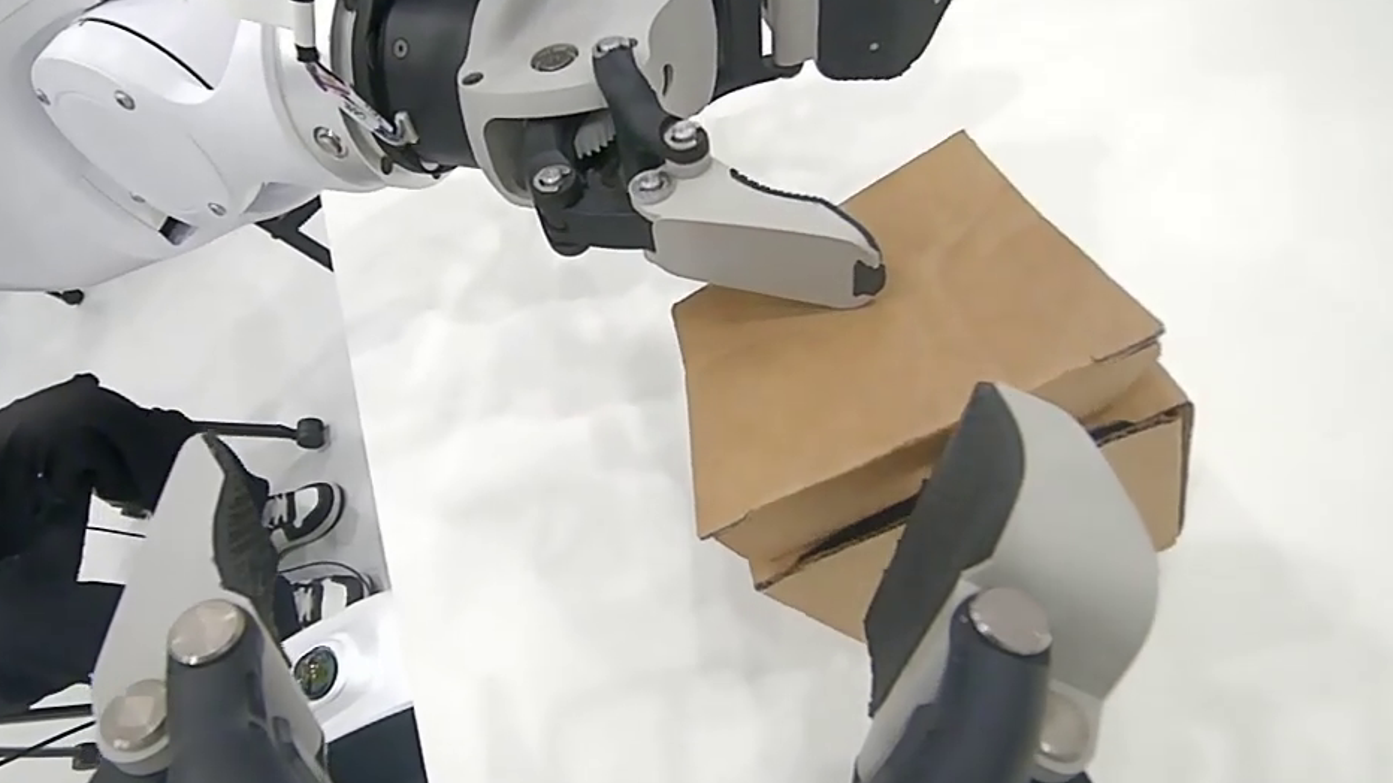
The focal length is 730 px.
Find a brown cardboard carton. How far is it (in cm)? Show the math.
Position in the image: (821, 417)
Edge pixels: (694, 475), (1073, 245)
Size in pixels = √((1073 − 694)² + (475 − 245)²) = 443 px
True size ≈ 8.7 cm
Depth = focal length × true size ÷ size in pixels = 730 × 8.7 ÷ 443 = 14.3 cm
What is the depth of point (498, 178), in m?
0.20
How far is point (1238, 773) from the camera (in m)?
0.16
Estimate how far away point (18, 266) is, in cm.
29.9
